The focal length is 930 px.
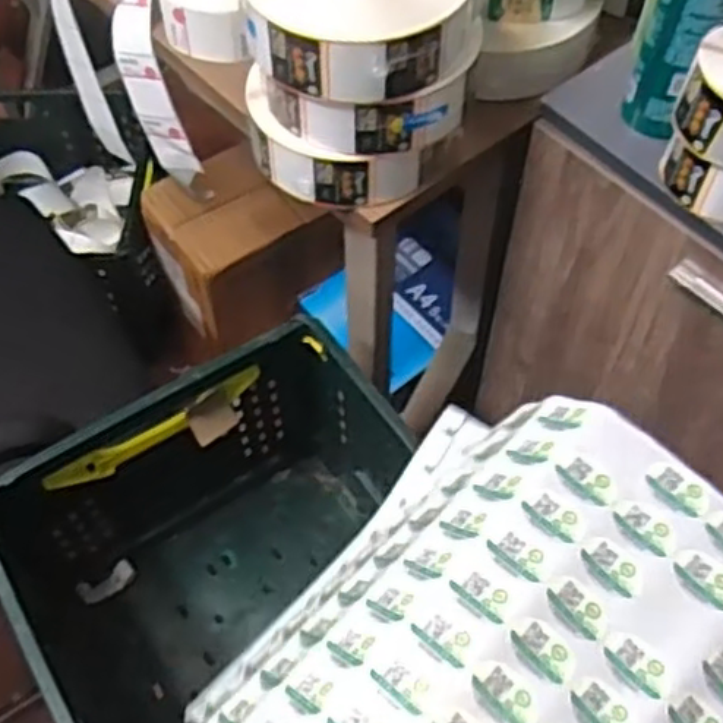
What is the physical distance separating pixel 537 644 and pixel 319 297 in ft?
3.59

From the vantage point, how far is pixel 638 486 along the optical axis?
35.3 centimetres

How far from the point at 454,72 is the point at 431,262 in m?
0.64

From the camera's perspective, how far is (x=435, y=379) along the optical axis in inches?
50.52

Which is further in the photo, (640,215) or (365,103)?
(640,215)

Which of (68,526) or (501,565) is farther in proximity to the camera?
(68,526)

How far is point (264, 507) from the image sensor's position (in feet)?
3.74

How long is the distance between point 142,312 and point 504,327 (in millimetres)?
651

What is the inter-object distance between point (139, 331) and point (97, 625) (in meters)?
0.56

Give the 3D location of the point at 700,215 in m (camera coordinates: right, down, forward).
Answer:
(0.281, -0.121, 0.775)

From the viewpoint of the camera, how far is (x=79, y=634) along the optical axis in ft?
3.47

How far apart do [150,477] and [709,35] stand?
27.97 inches

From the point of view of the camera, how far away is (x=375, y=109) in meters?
0.75

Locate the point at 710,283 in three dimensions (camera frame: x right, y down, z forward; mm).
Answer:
(300, -68, 805)

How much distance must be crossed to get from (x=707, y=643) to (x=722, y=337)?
21.88 inches

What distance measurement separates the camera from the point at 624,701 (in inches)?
12.45

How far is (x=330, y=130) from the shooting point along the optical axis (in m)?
0.78

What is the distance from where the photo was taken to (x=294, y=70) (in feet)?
2.41

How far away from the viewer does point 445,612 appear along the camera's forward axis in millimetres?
323

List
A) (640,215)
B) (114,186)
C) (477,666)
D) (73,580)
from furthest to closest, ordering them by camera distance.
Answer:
(114,186) > (73,580) > (640,215) > (477,666)

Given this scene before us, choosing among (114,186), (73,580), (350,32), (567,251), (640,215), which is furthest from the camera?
(114,186)

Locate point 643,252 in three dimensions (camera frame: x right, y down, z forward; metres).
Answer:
(0.256, -0.099, 0.848)

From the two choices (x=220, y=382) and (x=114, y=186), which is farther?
(x=114, y=186)
